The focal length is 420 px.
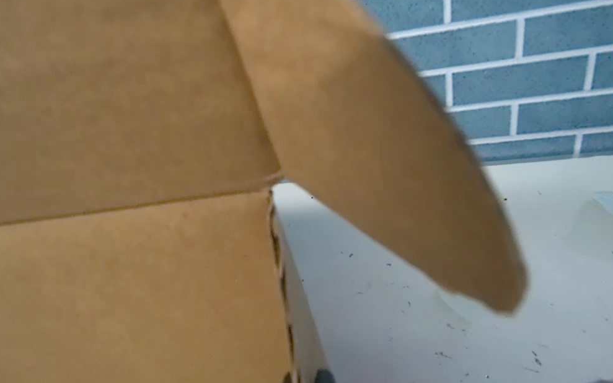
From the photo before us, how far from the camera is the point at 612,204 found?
0.36 metres

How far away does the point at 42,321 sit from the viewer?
0.443 feet

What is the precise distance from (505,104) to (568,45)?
0.239ft

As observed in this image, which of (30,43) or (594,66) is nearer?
(30,43)

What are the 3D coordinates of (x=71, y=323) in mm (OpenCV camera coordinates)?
(-74, 38, 136)

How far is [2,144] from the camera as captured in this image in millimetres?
67

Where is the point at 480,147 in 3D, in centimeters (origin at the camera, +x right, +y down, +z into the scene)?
(18.9, -4.6, 45.5)

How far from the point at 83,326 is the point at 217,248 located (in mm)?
60

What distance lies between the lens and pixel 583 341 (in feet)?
0.92

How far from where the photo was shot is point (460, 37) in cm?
38.8

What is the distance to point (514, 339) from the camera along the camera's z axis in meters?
0.29

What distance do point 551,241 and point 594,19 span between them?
18.9 cm

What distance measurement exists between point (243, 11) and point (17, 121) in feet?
0.13

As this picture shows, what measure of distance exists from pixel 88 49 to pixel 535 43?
16.63 inches

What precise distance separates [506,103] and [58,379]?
42.0 cm

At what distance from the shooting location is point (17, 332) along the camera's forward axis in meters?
0.14

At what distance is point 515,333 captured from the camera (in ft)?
0.97

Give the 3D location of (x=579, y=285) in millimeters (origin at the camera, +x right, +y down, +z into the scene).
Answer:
(197, 62, 311)

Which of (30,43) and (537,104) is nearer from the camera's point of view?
(30,43)

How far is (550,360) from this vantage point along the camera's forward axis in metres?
0.28
